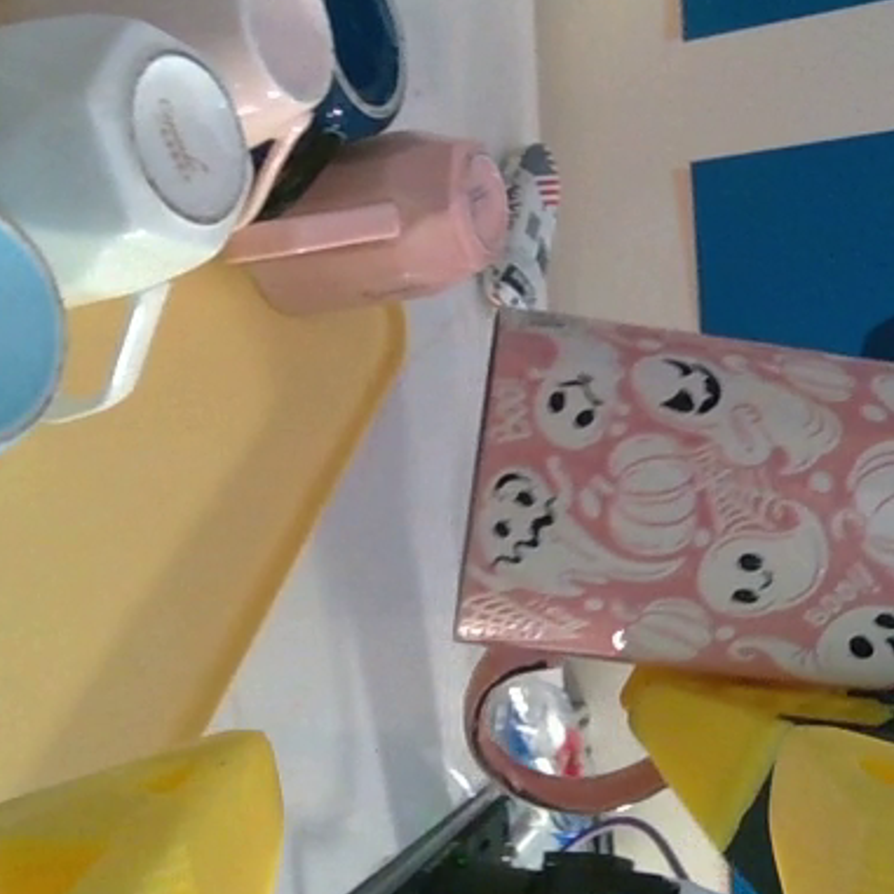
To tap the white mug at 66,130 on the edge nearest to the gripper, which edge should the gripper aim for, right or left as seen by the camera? Right.
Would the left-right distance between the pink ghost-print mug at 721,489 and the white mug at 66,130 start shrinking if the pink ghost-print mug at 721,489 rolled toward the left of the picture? Yes.
